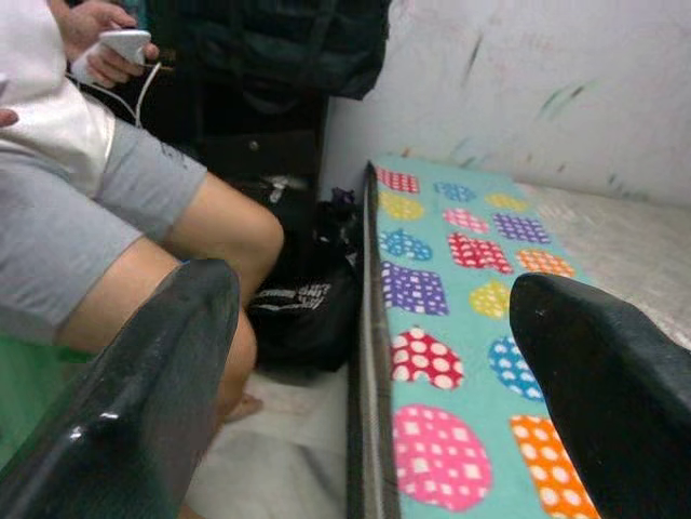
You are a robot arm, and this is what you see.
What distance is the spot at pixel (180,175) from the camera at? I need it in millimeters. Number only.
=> 709
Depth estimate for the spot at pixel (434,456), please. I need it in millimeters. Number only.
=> 528
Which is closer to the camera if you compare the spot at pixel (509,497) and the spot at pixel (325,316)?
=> spot at pixel (509,497)
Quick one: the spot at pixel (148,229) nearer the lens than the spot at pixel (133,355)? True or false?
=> False.
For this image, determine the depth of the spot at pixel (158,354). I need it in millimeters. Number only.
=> 63
